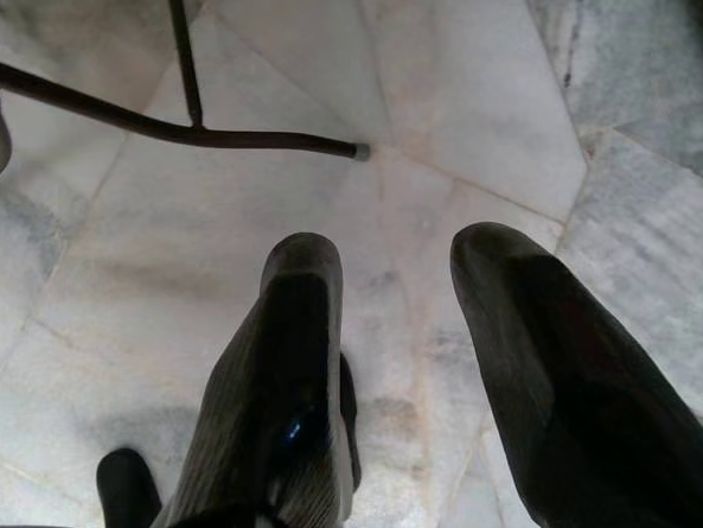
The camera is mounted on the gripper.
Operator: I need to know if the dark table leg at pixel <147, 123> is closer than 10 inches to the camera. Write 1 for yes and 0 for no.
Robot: 0
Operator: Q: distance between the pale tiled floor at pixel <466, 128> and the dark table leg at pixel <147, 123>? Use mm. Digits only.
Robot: 417
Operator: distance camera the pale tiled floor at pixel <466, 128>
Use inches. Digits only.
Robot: 26.4
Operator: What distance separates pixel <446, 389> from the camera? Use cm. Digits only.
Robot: 63.3
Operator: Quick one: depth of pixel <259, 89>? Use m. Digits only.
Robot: 0.690
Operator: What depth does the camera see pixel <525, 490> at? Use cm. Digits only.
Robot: 7.3
